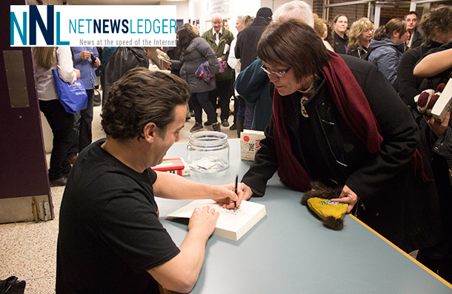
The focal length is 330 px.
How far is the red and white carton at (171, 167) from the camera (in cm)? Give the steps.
Endpoints: (152, 167), (190, 174)
Physical size ≈ 19.5 cm
Size in pixels = √((190 - 152)² + (174 - 167)²) = 39 px
Distance from the camera = focal length · physical size / size in pixels = 330 · 19.5 / 39 = 165.0 cm
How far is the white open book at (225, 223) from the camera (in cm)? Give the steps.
Endpoints: (165, 216), (260, 219)
Physical size ≈ 35.0 cm
Size in pixels = √((260 - 165)² + (219 - 216)²) = 95 px
Distance from the camera = focal length · physical size / size in pixels = 330 · 35.0 / 95 = 121.6 cm
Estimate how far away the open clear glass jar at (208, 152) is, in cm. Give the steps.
Endpoints: (187, 152), (229, 152)
Physical size ≈ 25.4 cm
Size in pixels = 229 - 187 = 42 px
Distance from the camera = focal length · physical size / size in pixels = 330 · 25.4 / 42 = 199.6 cm
